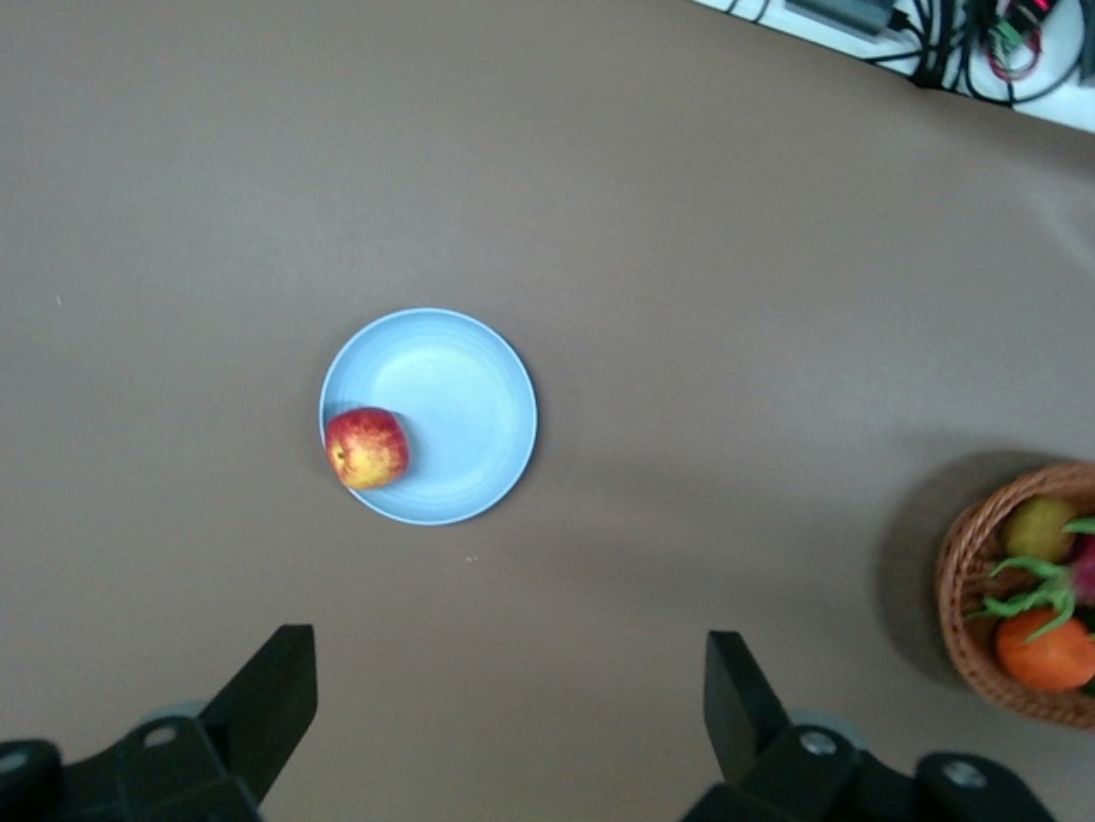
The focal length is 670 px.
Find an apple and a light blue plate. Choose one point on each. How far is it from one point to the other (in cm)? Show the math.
Apple: at (366, 440), depth: about 57.0 cm
Light blue plate: at (432, 367), depth: about 62.0 cm
Gap in the image plane: about 8.2 cm
Depth gap = 62.0 - 57.0 = 5.0 cm
Distance = sqrt(gap in the image plane^2 + depth gap^2) = sqrt(8.2^2 + 5.0^2) = 9.6 cm
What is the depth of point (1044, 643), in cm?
57.9
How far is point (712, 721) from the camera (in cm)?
14.4
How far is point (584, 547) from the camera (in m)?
0.64
